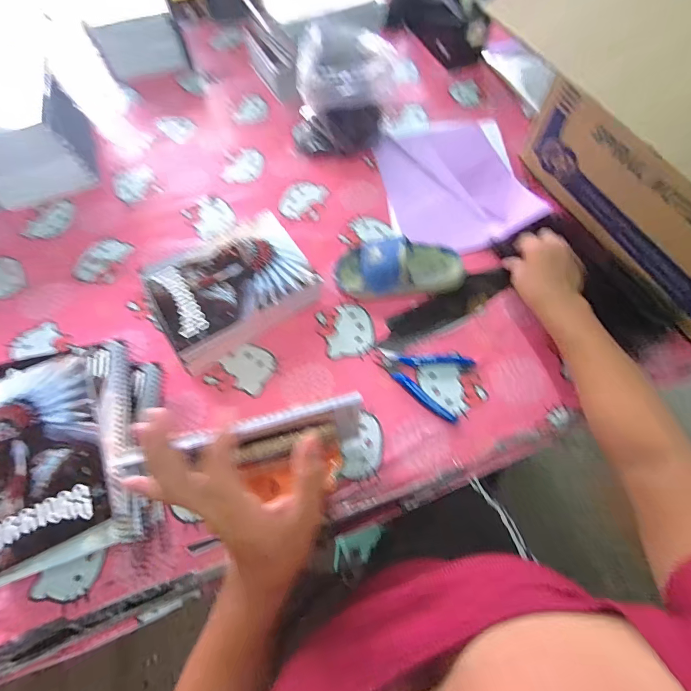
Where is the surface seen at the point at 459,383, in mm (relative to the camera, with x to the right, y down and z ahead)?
(143, 47, 479)

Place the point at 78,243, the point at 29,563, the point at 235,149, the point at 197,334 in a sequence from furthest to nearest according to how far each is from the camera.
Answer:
the point at 235,149 > the point at 78,243 > the point at 197,334 > the point at 29,563

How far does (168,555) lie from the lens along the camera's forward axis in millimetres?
402

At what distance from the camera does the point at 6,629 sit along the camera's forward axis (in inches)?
14.80

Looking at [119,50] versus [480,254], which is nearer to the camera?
[480,254]

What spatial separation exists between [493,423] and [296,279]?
0.998ft

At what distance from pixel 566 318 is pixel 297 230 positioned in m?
0.392

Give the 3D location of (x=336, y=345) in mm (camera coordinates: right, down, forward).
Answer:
(-12, 0, 509)

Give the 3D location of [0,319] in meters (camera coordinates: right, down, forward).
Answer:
(-0.482, -0.036, 0.532)

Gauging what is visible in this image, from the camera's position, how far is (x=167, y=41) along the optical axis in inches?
29.38

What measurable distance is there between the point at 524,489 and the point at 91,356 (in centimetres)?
85.0

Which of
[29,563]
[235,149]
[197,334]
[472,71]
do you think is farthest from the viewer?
[472,71]

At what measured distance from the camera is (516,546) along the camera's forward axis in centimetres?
50.4

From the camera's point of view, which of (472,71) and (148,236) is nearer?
(148,236)

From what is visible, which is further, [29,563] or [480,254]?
[480,254]

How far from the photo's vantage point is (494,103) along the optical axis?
0.714m

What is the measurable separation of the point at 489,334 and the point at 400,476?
0.220 metres

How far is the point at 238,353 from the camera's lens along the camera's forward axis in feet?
1.656

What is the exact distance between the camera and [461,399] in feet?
1.541

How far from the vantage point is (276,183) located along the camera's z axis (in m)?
0.645

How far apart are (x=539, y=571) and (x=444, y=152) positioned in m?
0.641

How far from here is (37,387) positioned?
419 mm

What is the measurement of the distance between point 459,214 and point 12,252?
700 mm
